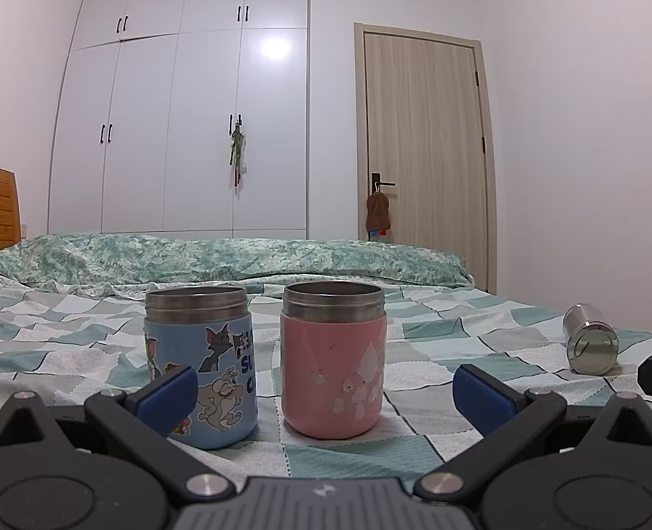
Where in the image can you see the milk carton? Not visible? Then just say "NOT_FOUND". NOT_FOUND
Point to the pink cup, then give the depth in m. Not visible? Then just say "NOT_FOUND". (333, 360), 0.28 meters
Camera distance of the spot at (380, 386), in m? 0.30 meters.
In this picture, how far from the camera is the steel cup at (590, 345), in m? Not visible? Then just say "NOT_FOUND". 0.38 meters.
